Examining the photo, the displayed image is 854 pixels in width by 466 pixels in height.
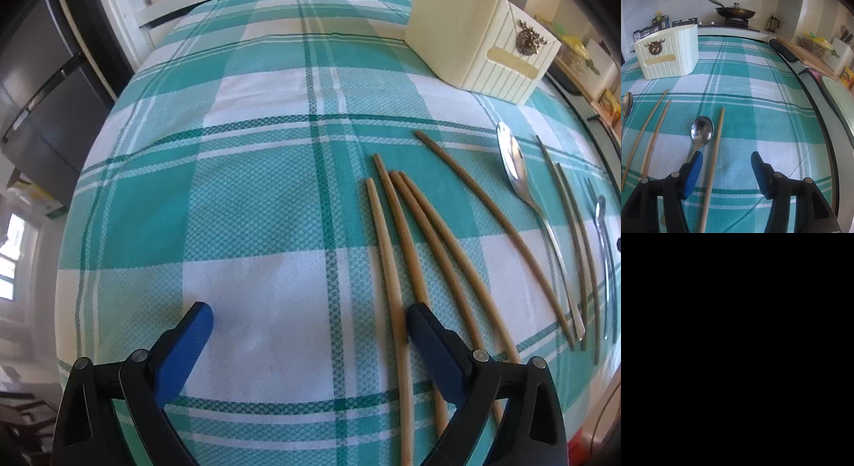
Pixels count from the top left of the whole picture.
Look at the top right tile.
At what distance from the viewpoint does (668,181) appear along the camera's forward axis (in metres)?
0.056

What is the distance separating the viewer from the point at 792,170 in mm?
146

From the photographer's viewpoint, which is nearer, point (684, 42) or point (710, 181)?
point (710, 181)

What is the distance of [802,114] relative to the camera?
0.743ft

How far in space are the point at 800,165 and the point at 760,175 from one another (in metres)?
0.121

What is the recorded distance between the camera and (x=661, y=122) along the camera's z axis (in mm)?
161

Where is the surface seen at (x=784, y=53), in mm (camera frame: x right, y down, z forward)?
(203, -262, 374)

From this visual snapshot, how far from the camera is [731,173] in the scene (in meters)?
0.135

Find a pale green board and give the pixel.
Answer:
(844,114)

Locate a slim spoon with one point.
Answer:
(625, 114)

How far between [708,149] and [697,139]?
0.022 m

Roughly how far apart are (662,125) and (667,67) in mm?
156

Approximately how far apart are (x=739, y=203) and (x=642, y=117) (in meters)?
0.229

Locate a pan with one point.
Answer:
(735, 12)

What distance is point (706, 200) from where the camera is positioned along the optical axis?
0.104 meters

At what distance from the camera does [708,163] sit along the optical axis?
13.8cm

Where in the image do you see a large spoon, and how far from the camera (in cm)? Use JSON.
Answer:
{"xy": [702, 129], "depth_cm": 14.6}

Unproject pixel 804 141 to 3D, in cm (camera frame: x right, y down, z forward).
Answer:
(13.2, 4.6, 18.2)

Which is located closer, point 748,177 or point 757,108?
point 748,177

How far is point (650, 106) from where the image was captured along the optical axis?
17.8 centimetres

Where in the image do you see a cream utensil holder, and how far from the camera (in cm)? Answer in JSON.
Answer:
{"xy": [669, 52], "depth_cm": 18.3}

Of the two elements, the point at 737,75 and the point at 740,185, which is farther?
the point at 737,75
